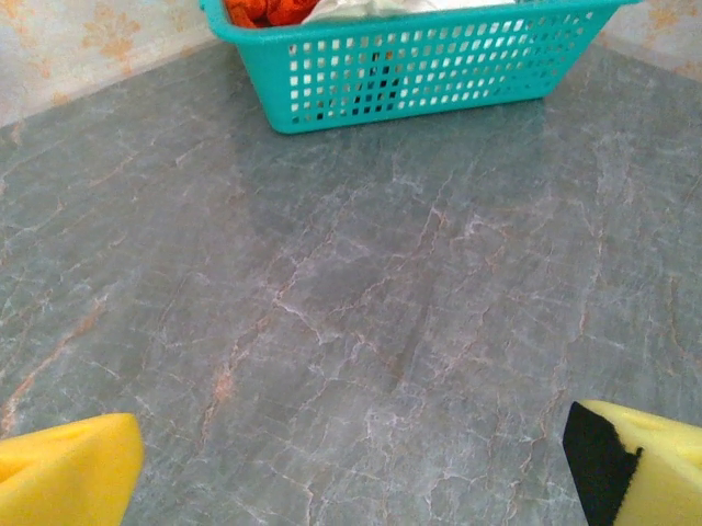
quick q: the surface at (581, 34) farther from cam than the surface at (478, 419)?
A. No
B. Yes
B
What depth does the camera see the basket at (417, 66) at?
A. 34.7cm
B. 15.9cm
A
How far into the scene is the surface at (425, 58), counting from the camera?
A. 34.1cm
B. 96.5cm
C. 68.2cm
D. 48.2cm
A
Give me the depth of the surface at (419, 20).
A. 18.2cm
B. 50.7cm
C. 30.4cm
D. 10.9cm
C
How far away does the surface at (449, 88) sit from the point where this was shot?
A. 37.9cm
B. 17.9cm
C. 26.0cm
A
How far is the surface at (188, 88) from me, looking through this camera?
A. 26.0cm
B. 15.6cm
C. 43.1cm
C
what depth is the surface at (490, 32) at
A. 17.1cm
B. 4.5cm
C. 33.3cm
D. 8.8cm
C
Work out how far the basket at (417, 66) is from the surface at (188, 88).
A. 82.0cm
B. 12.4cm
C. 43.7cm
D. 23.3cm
D
